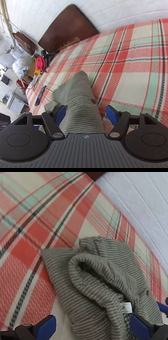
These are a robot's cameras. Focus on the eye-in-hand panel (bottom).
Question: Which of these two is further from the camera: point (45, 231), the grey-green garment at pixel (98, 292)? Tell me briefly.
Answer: Looks like point (45, 231).

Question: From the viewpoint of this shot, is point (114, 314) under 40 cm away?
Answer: Yep.

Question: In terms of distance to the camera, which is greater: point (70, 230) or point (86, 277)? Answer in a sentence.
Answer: Point (70, 230) is the farther one.

